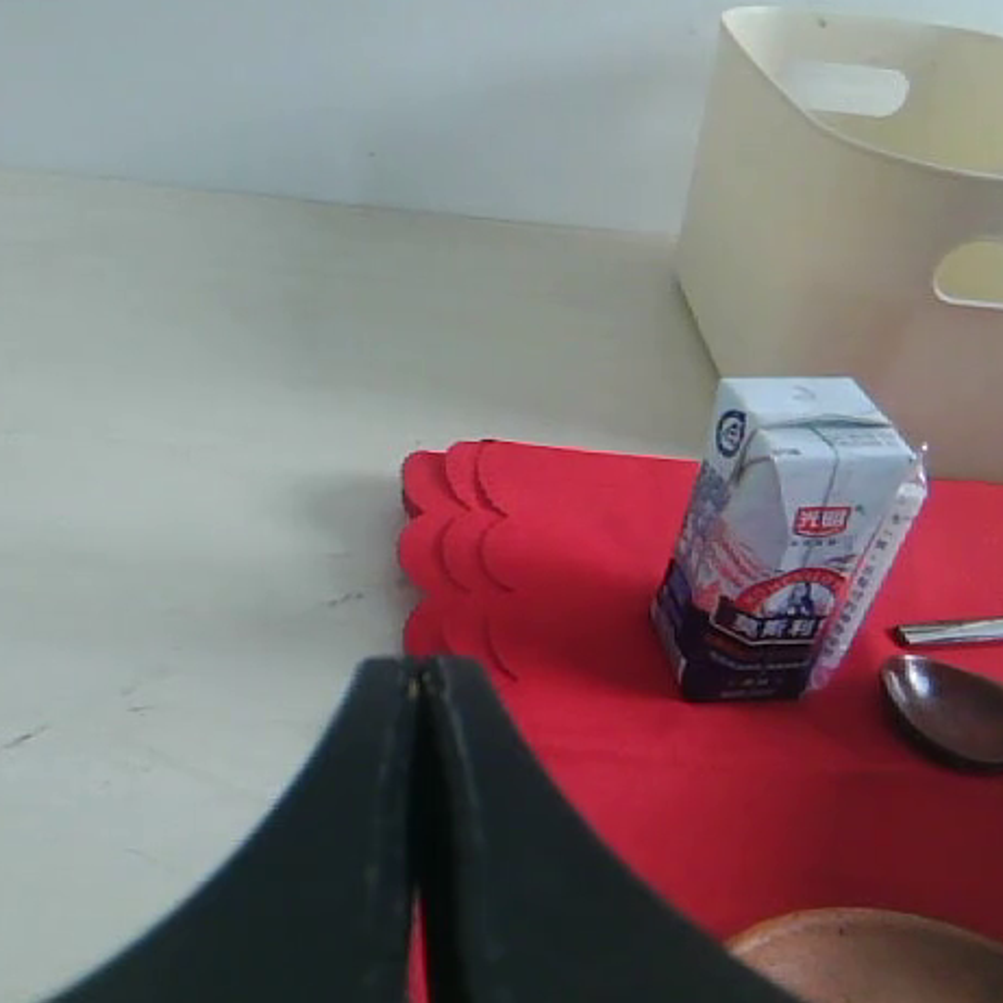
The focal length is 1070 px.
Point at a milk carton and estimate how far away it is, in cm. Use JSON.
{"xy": [806, 471], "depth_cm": 29.3}
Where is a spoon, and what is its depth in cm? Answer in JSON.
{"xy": [971, 716], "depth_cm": 35.1}
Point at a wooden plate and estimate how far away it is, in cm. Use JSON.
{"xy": [864, 964], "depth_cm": 27.7}
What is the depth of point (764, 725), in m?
0.34
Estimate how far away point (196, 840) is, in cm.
30.4
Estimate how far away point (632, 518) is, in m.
0.42
